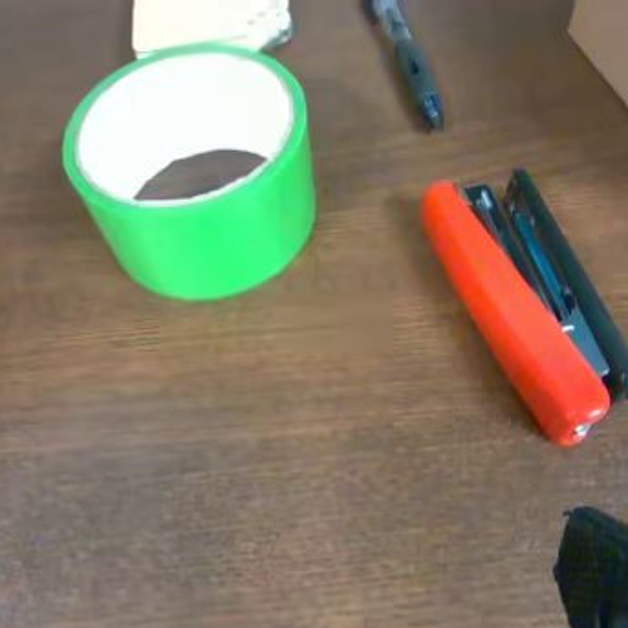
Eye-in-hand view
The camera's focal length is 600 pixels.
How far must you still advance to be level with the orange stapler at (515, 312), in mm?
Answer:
104
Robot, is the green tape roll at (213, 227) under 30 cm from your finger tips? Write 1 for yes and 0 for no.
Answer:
1
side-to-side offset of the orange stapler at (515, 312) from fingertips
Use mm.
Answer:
77 right
